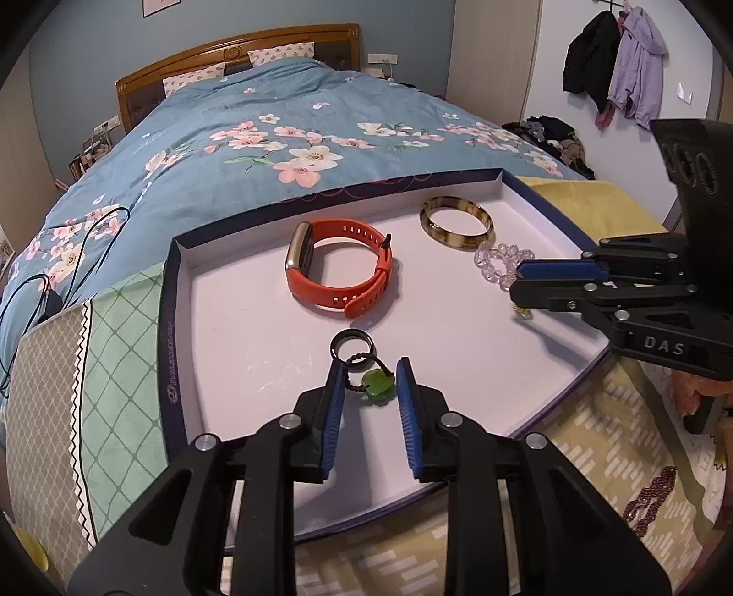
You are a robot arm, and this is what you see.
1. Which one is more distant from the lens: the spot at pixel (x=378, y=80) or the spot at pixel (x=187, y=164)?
the spot at pixel (x=378, y=80)
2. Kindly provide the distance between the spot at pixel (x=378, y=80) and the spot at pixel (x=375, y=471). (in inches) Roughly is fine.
65 inches
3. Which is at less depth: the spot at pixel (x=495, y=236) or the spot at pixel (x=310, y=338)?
the spot at pixel (x=310, y=338)
